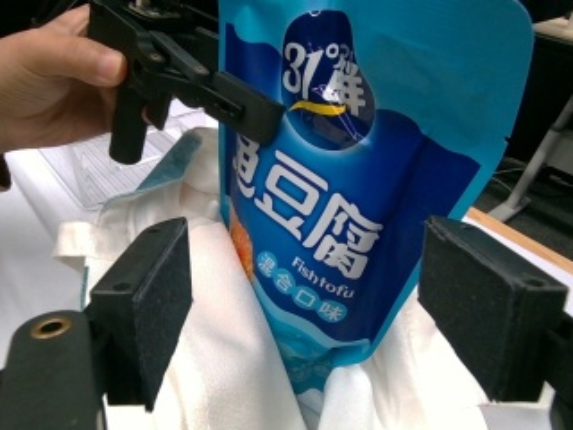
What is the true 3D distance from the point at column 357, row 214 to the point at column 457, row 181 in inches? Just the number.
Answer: 2.0
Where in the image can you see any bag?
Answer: column 215, row 357
